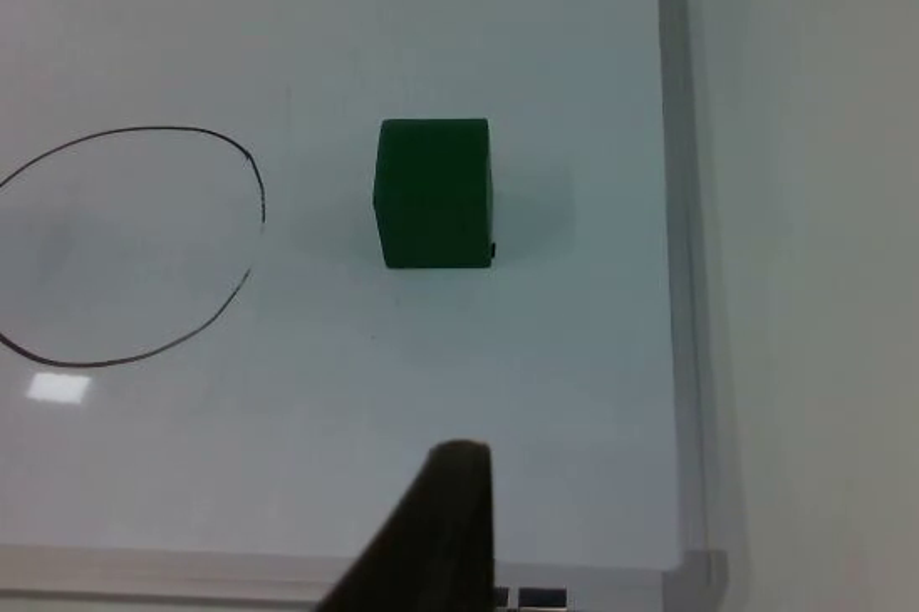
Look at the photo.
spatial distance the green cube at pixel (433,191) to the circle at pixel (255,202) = 11.6 cm.
